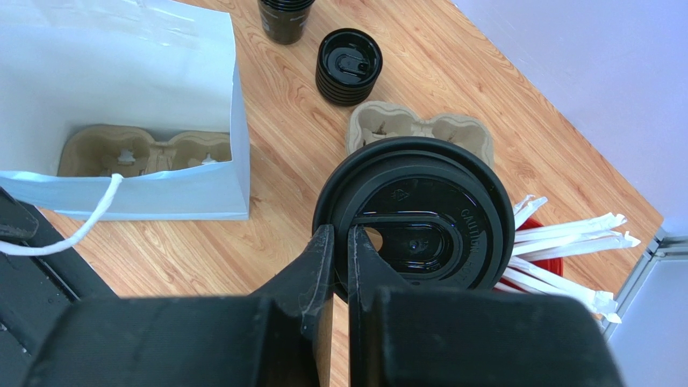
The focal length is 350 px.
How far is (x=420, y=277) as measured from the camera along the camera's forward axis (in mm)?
149

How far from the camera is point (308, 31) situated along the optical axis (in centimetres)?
55.7

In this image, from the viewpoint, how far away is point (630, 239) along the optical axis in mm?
310

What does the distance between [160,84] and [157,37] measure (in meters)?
0.070

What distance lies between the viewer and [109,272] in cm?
43.0

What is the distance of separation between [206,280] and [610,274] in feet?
2.075

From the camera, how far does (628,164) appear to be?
1.947 ft

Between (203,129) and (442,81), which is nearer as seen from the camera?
(203,129)

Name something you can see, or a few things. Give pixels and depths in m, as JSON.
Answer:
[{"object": "bag", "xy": [162, 97], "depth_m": 0.353}, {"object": "red cup", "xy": [552, 265], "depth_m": 0.390}, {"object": "takeout coffee", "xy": [416, 218], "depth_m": 0.144}]

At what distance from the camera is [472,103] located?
1.928 feet

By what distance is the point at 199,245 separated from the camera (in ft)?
1.501

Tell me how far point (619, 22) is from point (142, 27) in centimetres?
57.7

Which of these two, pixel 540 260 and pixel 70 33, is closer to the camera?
pixel 70 33

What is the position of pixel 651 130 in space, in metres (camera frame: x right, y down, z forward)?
(0.481, -0.096, 0.530)

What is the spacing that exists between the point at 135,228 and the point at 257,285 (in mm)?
175

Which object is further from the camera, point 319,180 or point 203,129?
point 319,180

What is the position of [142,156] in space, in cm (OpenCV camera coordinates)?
(-24.8, -4.5, 43.2)

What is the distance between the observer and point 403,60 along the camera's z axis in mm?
580
